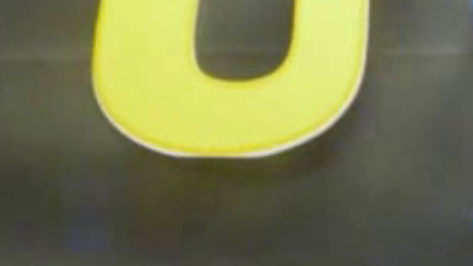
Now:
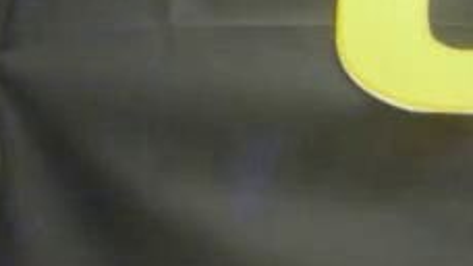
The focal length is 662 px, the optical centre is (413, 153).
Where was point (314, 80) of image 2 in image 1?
[75, 121]
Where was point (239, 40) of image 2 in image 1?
out of view
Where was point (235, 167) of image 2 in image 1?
out of view
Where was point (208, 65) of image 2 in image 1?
out of view
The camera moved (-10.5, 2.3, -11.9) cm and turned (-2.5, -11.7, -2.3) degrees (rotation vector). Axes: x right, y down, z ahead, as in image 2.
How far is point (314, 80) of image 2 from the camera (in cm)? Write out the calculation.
In image 1: (75, 121)
Lens distortion: too large to triangulate
Depth ≈ 83.5 cm
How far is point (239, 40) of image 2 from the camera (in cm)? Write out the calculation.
In image 1: out of view, so can't triangulate
Depth ≈ 85.1 cm
